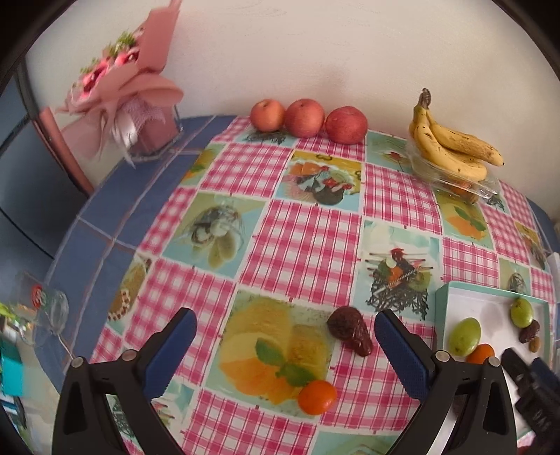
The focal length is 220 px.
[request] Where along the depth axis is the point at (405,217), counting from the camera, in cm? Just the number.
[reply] 25.7
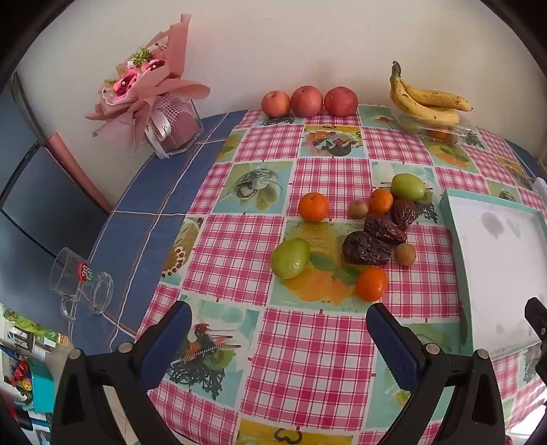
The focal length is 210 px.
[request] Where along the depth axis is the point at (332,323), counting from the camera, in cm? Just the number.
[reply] 20.2
